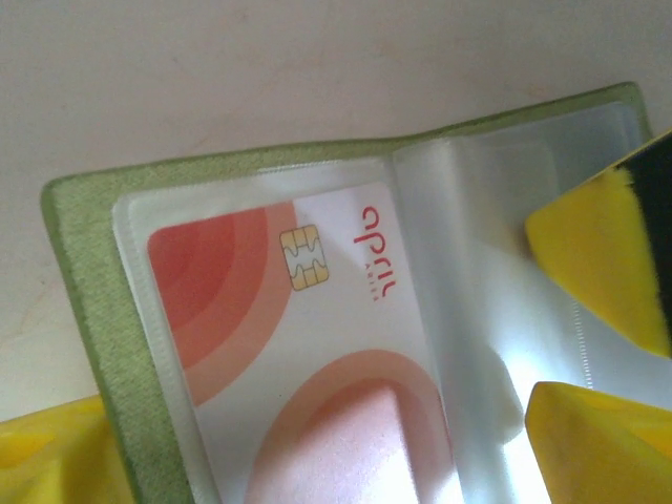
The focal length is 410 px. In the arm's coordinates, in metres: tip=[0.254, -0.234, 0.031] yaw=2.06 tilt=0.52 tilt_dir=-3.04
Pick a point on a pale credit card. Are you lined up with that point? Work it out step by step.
Pale credit card: pixel (273, 315)
Where the gripper would land: (343, 405)
Gap right in the picture: about -0.016 m
Gap up in the picture: about 0.023 m
Picture right, in the arm's axes = (cos(yaw), sin(yaw)) = (cos(2.06), sin(2.06)) = (-0.470, 0.883)
Picture up, in the arm's axes = (-sin(yaw), cos(yaw)) = (-0.883, -0.470)
Move = gap right * picture right + gap up * picture up = -0.016 * (-0.470, 0.883) + 0.023 * (-0.883, -0.470) = (-0.013, -0.025) m
Target = tip + move = (0.254, -0.234) + (-0.013, -0.025) = (0.241, -0.259) m
Length of the move = sqrt((-0.013)^2 + (-0.025)^2) = 0.028 m
Lined up (within 0.02 m)? 0.028 >= 0.02, so no
